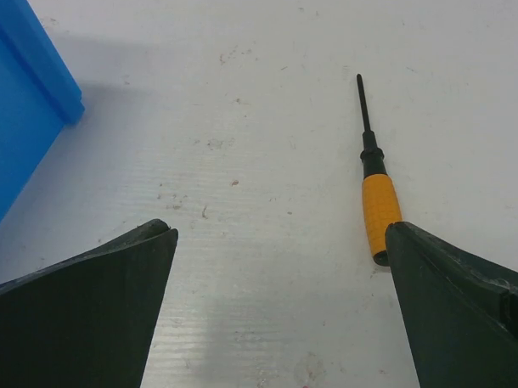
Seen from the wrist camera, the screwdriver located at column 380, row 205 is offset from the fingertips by 5.9 cm right.
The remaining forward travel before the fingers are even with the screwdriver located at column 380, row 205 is 4.8 cm.
